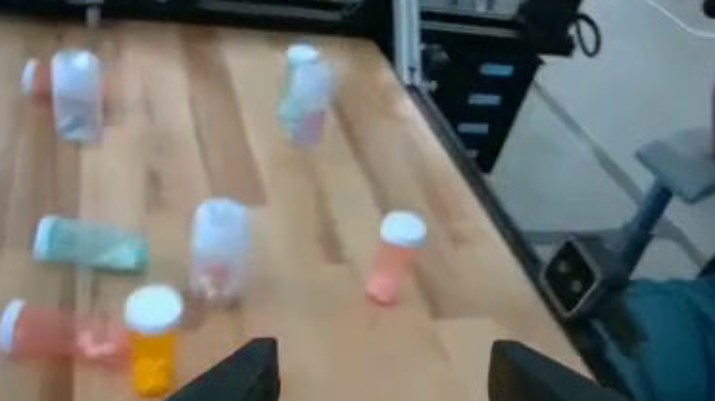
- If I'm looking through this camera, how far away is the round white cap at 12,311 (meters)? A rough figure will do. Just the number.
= 0.32
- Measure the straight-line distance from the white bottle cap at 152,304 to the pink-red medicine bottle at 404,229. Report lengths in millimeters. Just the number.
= 155
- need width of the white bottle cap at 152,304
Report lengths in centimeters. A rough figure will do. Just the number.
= 3
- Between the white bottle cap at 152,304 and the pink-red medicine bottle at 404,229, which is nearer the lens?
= white bottle cap
